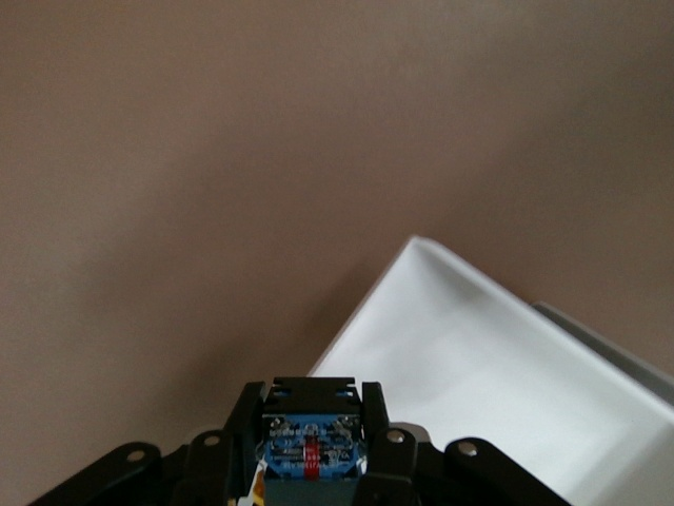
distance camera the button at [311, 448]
5.5 inches
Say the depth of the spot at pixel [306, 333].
15.6 inches
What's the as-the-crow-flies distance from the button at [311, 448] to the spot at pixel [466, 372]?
5.6 inches
